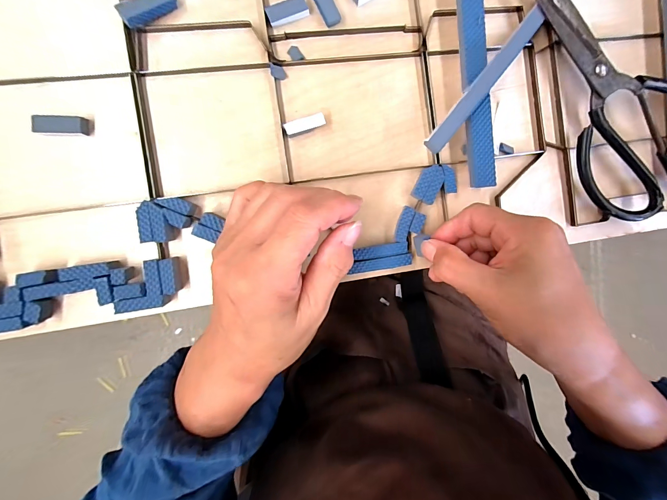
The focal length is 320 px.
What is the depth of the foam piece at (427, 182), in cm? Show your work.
Edges: (439, 164), (420, 201)
Real span ≈ 3.2 cm
Span in the image = √((439 - 420)² + (201 - 164)²) = 42 px
Depth = focal length × real span / span in the image = 320 × 3.2 / 42 = 24.4 cm
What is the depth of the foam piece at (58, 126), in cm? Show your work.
Edges: (31, 123), (93, 126)
Real span ≈ 4.2 cm
Span in the image = √((93 - 31)² + (126 - 123)²) = 62 px
Depth = focal length × real span / span in the image = 320 × 4.2 / 62 = 21.7 cm
